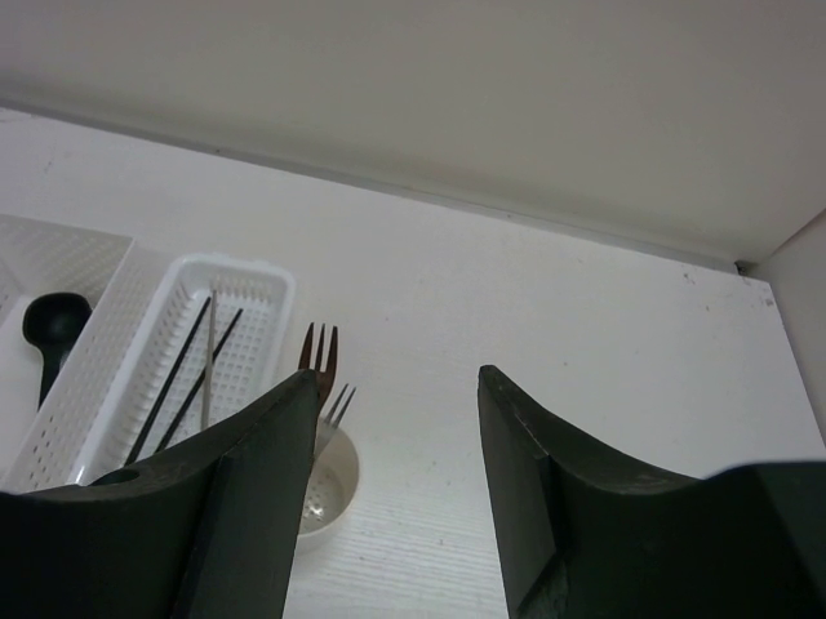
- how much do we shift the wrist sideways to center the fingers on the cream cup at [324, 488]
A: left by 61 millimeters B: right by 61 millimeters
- A
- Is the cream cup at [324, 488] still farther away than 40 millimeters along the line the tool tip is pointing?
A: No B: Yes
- B
